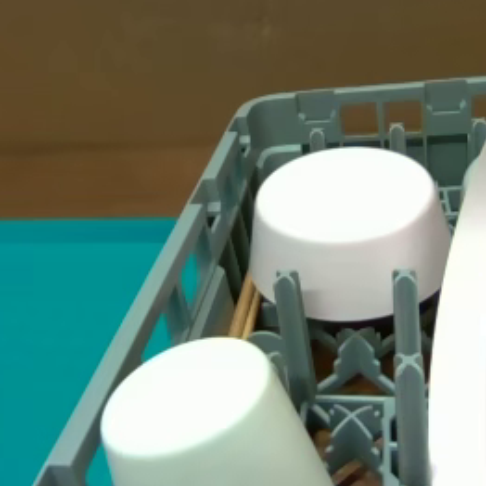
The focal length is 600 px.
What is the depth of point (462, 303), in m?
0.265
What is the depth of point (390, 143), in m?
0.457
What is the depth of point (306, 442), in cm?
18.9
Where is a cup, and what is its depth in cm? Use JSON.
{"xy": [216, 420], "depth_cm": 16.7}
